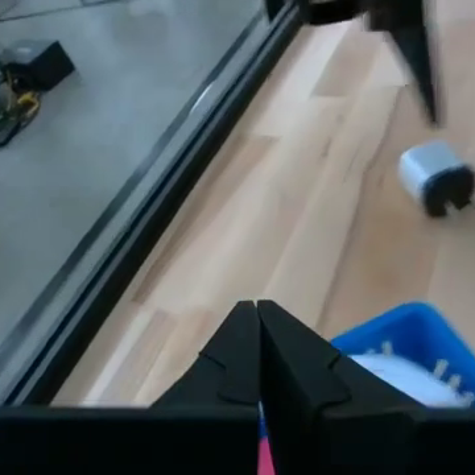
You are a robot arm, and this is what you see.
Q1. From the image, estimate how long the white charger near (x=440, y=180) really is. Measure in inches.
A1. approx. 1.7 inches

